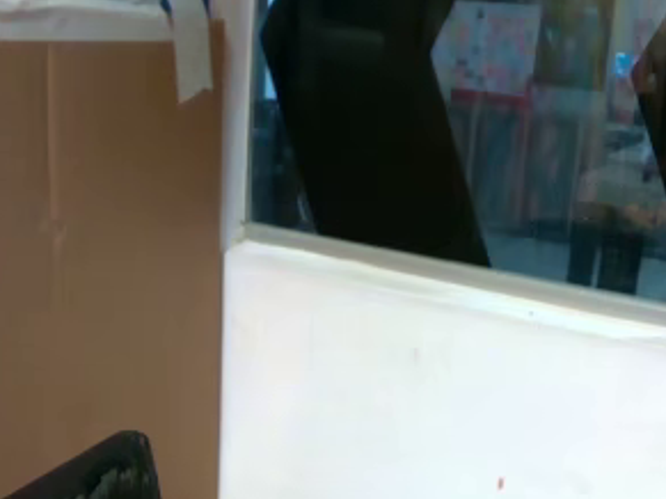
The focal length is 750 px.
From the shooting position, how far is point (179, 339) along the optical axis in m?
0.80

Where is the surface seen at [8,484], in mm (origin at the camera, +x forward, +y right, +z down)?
(655, -256, 187)

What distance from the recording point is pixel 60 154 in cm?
63.2

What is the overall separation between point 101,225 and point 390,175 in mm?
277

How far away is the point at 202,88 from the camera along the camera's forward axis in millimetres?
757

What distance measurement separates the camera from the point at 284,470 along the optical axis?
2.861 feet

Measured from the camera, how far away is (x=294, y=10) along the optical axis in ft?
2.57

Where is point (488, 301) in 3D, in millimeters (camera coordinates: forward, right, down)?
(709, 152, 50)

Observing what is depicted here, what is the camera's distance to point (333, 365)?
0.81m

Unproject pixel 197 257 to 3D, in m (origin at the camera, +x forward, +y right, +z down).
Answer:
(0.801, -0.135, 0.007)

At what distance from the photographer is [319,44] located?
30.61 inches

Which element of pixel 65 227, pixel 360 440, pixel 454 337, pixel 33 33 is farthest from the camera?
pixel 360 440

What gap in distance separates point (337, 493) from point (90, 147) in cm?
45.1

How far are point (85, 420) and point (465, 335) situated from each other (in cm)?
35.3

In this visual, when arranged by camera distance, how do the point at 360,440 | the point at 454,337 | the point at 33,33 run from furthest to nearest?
the point at 360,440, the point at 454,337, the point at 33,33

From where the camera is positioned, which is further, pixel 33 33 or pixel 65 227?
pixel 65 227

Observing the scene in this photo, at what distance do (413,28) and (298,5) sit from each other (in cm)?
13.2

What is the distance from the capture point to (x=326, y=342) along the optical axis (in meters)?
0.81

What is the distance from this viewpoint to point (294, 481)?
870mm

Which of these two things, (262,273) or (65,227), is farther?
(262,273)

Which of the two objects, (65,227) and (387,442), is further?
(387,442)

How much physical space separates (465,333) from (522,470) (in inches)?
5.82

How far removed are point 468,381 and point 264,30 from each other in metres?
0.42
